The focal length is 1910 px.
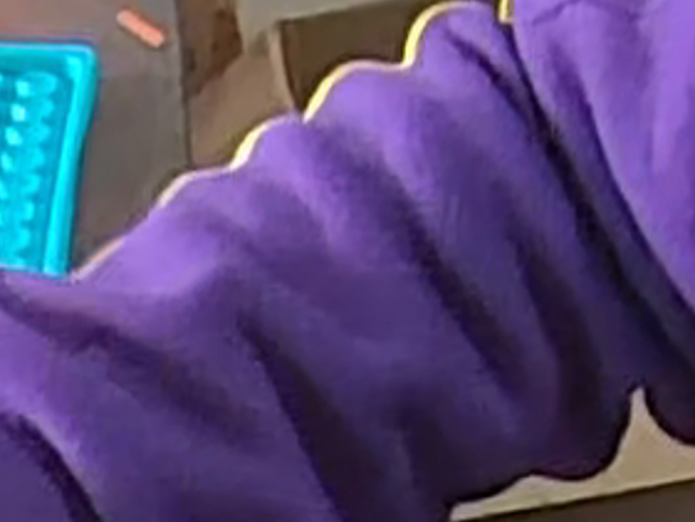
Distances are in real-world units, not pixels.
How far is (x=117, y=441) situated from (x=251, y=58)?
4.089ft

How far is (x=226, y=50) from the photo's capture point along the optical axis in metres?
1.58

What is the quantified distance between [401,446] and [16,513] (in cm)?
8.4

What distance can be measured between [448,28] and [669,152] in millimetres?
72

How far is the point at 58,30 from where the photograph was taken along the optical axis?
0.61 m

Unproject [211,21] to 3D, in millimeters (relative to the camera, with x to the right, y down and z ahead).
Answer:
(-110, -194, 1547)

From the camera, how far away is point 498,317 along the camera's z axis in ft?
1.19

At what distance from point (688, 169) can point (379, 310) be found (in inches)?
2.46

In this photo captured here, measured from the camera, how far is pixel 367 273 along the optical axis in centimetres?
35.0

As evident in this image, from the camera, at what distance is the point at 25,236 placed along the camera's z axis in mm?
529

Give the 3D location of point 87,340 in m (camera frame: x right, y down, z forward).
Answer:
(-0.044, 0.014, 0.327)

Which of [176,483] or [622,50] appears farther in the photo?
[622,50]

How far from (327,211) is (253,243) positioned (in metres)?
0.02

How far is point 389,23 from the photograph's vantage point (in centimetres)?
161.4

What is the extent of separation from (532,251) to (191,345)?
74 millimetres

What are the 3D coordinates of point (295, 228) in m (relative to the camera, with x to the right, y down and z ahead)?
(-0.010, -0.006, 0.352)

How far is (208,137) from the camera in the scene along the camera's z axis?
152.1 centimetres

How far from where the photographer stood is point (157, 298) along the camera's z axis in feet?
1.10

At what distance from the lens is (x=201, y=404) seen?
32.5cm
